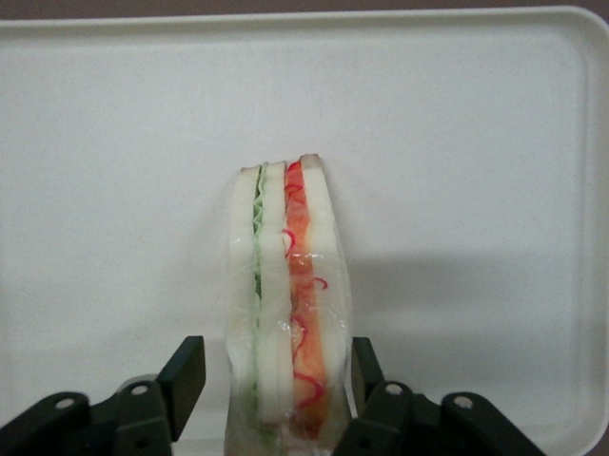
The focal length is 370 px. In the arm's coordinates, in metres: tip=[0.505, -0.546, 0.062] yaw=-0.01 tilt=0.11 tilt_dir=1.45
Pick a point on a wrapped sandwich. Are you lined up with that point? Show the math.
Wrapped sandwich: at (285, 304)
Going straight down, the gripper lands at: (279, 350)
Offset right in the picture ≈ 0.004 m
Offset up in the picture ≈ 0.025 m
Picture right, in the arm's axes = (cos(yaw), sin(yaw)) = (cos(-0.01), sin(-0.01)) = (1.000, -0.010)
Picture up, in the arm's axes = (-sin(yaw), cos(yaw)) = (0.010, 1.000)
Move = offset right · picture right + offset up · picture up = 0.004 · (1.000, -0.010) + 0.025 · (0.010, 1.000) = (0.004, 0.025) m
Target = tip + move = (0.505, -0.546) + (0.004, 0.025) = (0.509, -0.521) m
Distance to move = √(0.004² + 0.025²) = 0.025 m
Lined up (within 0.02 m)? 0.025 ≥ 0.02, so no
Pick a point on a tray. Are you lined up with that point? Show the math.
Tray: at (476, 143)
Going straight down, the gripper lands at: (279, 350)
Offset right in the picture ≈ 0.114 m
Offset up in the picture ≈ 0.100 m
Picture right, in the arm's axes = (cos(yaw), sin(yaw)) = (cos(-0.01), sin(-0.01)) = (1.000, -0.010)
Picture up, in the arm's axes = (-sin(yaw), cos(yaw)) = (0.010, 1.000)
Move = offset right · picture right + offset up · picture up = 0.114 · (1.000, -0.010) + 0.100 · (0.010, 1.000) = (0.115, 0.099) m
Target = tip + move = (0.505, -0.546) + (0.115, 0.099) = (0.620, -0.447) m
Distance to move = √(0.115² + 0.099²) = 0.152 m
Lined up (within 0.02 m)? 0.152 ≥ 0.02, so no
